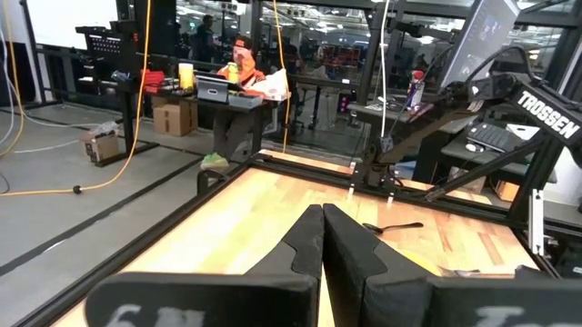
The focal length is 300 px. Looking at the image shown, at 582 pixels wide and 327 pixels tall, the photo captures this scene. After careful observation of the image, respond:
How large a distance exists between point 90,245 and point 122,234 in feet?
0.57

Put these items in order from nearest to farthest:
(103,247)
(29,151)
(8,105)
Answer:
(103,247), (29,151), (8,105)

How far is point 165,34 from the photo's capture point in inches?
131.72

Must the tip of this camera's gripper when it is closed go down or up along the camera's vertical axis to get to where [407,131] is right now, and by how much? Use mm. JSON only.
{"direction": "up", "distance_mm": 101}

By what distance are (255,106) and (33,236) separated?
1.59m

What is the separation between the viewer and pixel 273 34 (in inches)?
129.21

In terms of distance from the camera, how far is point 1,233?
67.60 inches

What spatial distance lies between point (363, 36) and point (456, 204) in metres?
2.91

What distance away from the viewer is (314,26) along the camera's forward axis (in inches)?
128.88

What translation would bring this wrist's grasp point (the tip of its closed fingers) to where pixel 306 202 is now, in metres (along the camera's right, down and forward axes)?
(0.020, 0.071, 0.628)

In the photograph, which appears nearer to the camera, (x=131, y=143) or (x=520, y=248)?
(x=520, y=248)

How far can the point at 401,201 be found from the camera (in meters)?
0.80

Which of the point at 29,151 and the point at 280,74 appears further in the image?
the point at 29,151

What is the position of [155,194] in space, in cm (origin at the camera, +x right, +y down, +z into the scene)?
(-108.7, 22.5, 230.9)

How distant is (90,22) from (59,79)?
3.063ft

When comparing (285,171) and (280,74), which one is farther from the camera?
(280,74)

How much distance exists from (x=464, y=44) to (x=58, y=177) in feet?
9.57

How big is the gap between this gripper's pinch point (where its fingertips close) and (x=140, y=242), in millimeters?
490

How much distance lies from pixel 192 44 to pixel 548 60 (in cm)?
371.2

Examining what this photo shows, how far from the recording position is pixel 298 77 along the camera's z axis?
341.3cm

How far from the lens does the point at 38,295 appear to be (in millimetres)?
1368

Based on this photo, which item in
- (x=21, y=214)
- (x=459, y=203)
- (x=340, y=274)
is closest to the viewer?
(x=340, y=274)

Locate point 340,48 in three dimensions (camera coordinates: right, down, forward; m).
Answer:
(0.529, -1.333, 3.317)

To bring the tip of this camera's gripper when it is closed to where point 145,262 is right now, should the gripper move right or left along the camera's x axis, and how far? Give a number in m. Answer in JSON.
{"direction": "left", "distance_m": 0.249}

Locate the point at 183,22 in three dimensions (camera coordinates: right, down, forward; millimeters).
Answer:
(-1257, -1640, 3319)

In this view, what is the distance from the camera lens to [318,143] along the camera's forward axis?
3625 millimetres

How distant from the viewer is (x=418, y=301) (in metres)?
0.04
